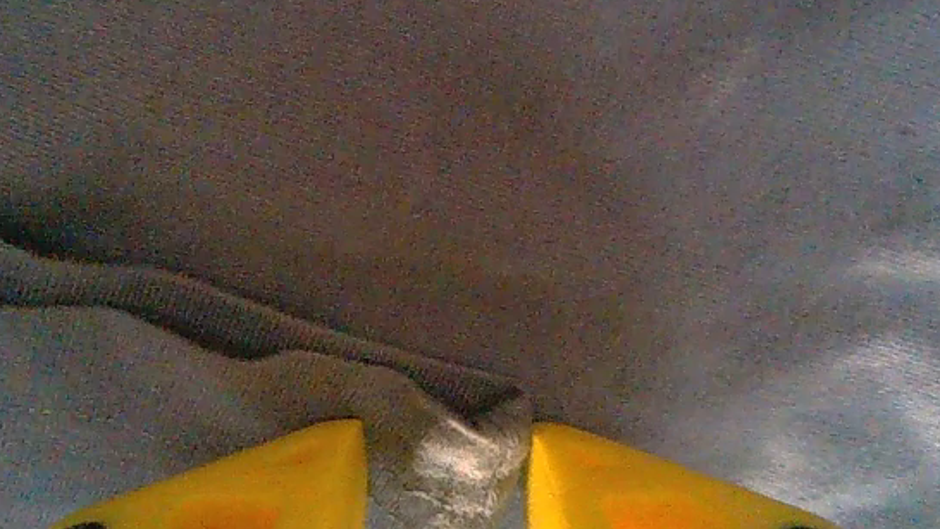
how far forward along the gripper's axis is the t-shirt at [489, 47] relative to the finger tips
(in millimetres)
About 8 mm, forward only.
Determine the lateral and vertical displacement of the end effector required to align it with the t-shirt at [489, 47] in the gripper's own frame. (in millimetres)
Move the gripper 5 mm to the right and 54 mm up.
